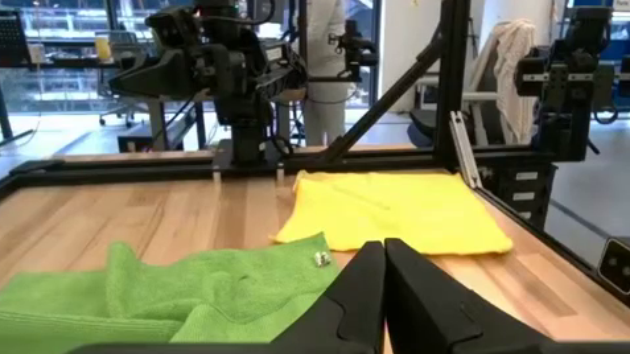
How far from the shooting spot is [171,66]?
0.544 metres

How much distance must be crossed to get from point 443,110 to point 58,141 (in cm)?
344.2

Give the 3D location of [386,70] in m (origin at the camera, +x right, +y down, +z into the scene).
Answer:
(0.654, -0.970, 3.886)

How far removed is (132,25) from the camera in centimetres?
364.7

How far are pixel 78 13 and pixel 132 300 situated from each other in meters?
3.903

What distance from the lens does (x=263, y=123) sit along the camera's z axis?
735mm

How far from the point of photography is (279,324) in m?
0.368

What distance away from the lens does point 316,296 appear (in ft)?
1.322

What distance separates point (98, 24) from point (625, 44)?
464.0 centimetres

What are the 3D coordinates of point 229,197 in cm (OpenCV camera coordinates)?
(-13.0, 3.1, 66.4)

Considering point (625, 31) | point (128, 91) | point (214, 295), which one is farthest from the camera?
point (625, 31)

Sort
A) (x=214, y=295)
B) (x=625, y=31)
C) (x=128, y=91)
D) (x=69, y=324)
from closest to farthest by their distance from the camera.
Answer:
(x=69, y=324) < (x=214, y=295) < (x=128, y=91) < (x=625, y=31)

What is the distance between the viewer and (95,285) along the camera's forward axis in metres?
0.432

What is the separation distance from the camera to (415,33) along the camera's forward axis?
3.788m

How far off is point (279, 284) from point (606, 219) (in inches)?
103.42

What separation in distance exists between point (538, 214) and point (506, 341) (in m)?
0.984

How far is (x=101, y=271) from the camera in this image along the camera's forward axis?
45.9cm

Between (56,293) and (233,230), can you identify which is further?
(233,230)

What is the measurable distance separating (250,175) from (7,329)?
0.462 metres

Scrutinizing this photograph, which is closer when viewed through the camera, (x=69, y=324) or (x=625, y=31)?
(x=69, y=324)

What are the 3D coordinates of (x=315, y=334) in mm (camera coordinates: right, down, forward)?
(0, 22, 60)

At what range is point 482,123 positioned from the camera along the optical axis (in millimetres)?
2322
